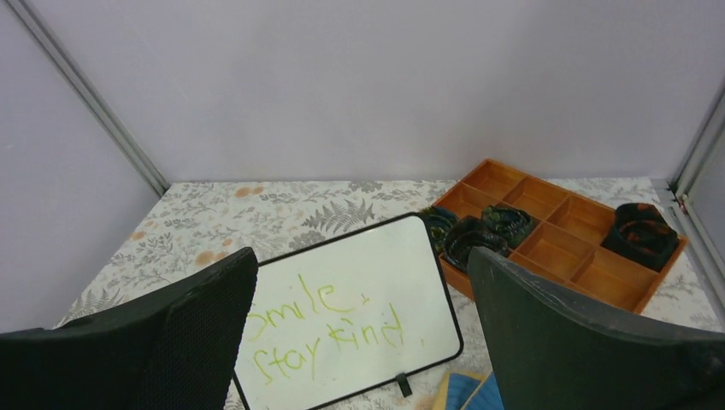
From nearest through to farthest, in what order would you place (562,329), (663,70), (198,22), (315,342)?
(562,329) < (315,342) < (663,70) < (198,22)

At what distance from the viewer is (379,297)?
0.477 m

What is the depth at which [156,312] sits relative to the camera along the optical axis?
0.262 feet

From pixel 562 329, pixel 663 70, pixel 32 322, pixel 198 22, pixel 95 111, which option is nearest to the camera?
pixel 562 329

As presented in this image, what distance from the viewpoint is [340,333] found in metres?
0.476

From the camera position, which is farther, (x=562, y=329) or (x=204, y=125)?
(x=204, y=125)

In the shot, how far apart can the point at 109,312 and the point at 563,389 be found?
0.329ft

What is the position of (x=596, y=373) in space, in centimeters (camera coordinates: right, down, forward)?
(4.3, 3.1, 6.8)

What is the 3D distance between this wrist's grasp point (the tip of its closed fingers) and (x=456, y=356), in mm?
413

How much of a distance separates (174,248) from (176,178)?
0.854ft

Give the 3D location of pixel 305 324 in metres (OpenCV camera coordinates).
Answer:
(-0.077, 0.146, 0.469)

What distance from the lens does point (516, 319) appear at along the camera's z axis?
0.104 metres

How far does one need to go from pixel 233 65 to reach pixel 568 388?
0.761 meters

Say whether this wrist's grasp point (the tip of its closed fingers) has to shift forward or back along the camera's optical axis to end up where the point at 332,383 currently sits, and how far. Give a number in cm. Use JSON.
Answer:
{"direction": "forward", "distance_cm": 33.3}

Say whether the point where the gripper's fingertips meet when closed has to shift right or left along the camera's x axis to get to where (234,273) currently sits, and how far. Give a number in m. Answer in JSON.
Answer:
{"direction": "left", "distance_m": 0.043}

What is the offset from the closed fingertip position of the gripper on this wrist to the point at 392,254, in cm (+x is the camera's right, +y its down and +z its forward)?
(3.5, 3.9, 32.4)

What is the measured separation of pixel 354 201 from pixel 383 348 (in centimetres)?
37.9

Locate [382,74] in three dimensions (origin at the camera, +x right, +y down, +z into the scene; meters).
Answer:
(0.030, -0.241, 0.660)

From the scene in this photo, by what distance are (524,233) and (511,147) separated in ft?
0.685

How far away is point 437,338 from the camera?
0.492 m

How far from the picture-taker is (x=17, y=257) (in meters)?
0.694

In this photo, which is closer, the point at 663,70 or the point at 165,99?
the point at 663,70

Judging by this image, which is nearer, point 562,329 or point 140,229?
point 562,329

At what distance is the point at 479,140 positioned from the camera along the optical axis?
2.355 feet

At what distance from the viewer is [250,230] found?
800 mm

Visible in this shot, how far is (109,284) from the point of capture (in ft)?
2.505

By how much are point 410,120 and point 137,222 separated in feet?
2.438
